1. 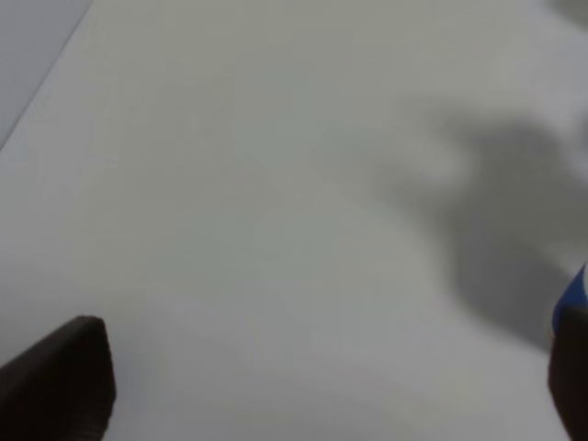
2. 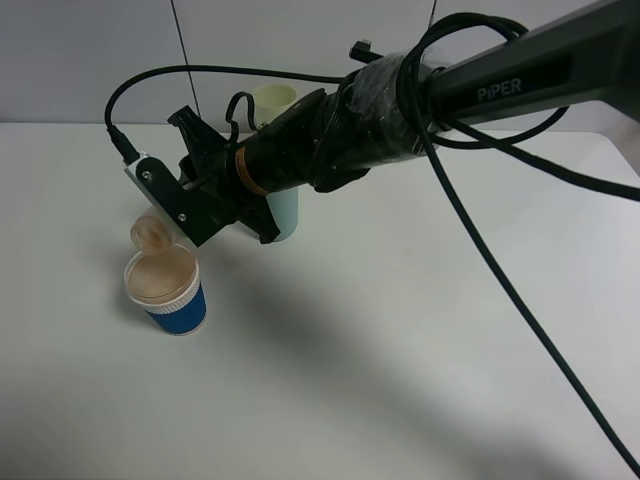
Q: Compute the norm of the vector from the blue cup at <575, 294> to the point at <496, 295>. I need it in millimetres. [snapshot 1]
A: approximately 60 millimetres
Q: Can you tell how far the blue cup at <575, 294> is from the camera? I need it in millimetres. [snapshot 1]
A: approximately 330 millimetres
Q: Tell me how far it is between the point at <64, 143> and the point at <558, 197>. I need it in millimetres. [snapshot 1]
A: approximately 393 millimetres
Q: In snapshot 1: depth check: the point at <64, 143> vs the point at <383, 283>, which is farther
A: the point at <64, 143>
